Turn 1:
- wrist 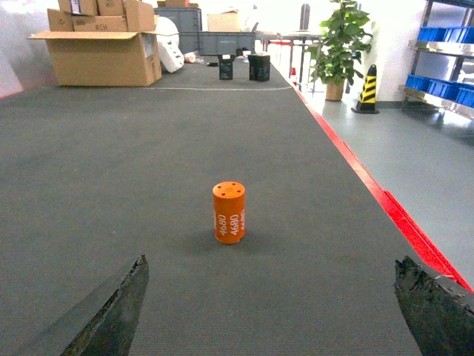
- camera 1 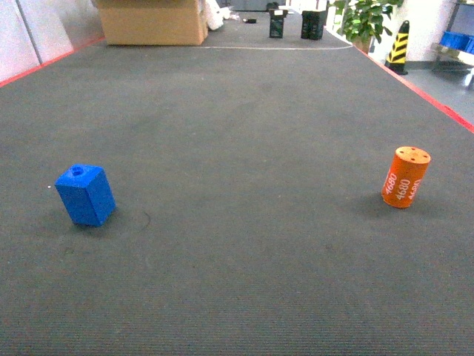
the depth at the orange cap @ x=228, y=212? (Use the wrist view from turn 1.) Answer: 0.402 m.
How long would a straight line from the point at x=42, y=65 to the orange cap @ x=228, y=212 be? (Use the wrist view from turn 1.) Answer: 1.664 m.
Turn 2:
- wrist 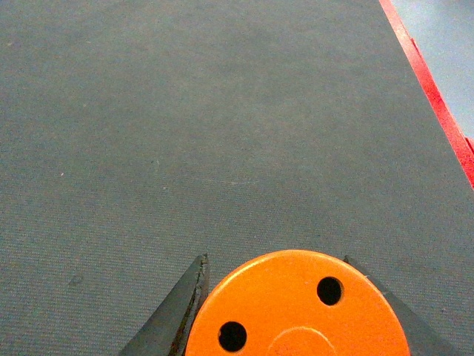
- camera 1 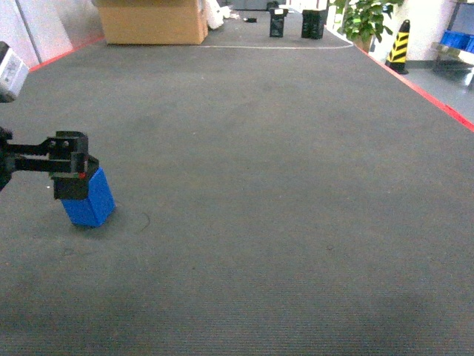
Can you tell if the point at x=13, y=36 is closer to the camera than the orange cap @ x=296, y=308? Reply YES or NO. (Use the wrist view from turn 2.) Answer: NO.
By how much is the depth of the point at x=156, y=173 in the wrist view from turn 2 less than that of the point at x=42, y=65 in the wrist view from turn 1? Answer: 1.231 m.
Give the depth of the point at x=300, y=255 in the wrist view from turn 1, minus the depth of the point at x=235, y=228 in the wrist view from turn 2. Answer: 0.132 m.
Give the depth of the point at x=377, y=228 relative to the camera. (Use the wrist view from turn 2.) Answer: 0.292 m.
